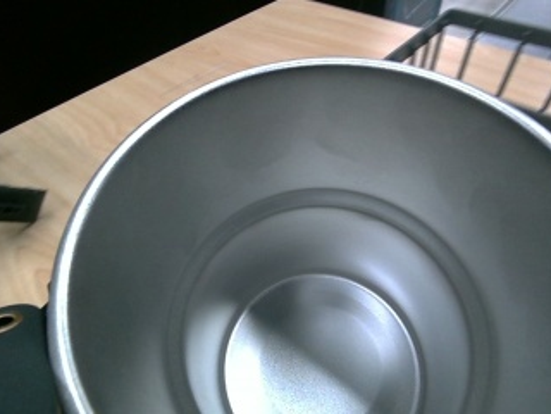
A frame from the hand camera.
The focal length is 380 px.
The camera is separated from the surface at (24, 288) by 9 inches.
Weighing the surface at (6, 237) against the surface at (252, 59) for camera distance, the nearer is the surface at (6, 237).
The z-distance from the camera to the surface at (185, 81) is 15 inches.
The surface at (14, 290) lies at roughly 9 inches from the camera.
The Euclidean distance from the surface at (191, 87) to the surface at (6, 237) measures 8 inches.
